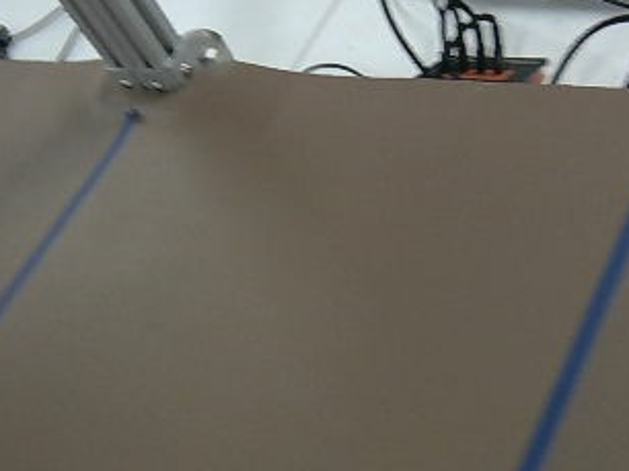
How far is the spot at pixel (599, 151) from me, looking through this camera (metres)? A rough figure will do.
about 0.52 metres
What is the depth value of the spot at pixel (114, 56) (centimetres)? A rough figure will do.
about 72 centimetres
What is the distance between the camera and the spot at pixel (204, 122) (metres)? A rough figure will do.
about 0.66 metres
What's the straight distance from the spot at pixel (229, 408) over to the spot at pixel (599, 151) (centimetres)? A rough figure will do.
about 25 centimetres
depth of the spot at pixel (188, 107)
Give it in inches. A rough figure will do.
about 26 inches
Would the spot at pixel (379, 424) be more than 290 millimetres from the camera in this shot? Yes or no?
yes
